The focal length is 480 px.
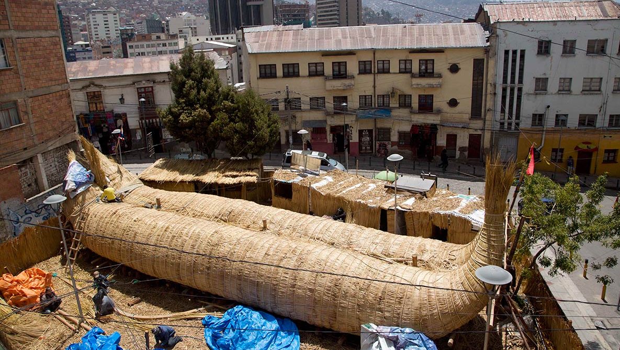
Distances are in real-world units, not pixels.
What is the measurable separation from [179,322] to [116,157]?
2503 cm

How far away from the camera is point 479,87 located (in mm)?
35469

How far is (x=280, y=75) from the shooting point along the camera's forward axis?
3731 cm

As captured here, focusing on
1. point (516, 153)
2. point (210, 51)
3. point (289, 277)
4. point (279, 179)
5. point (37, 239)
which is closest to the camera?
point (289, 277)

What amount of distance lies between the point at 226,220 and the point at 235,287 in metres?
3.84

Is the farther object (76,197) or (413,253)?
(76,197)

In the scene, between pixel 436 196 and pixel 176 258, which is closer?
pixel 176 258

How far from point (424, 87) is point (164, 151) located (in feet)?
69.4

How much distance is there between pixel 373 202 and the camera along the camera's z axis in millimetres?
20281

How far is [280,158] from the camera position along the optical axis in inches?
1483

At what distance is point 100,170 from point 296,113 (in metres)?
20.0

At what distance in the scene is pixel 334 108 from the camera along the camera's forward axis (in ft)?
124

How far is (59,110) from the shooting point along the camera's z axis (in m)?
24.4

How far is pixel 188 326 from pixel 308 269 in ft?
12.9

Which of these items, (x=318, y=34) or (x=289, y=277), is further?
(x=318, y=34)

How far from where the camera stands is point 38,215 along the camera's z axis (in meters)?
22.6

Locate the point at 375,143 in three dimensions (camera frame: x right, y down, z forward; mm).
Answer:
(5255, -2544, 38438)

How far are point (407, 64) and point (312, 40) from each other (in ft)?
24.9

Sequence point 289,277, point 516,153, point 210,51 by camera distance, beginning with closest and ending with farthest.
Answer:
point 289,277 → point 516,153 → point 210,51

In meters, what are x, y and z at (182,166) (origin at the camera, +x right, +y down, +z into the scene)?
(-6.96, -0.49, 26.30)

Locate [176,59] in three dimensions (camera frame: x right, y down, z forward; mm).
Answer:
(-11310, -9758, 40875)

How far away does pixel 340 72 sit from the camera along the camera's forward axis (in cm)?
3728

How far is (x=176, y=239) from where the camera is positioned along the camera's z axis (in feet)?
52.4
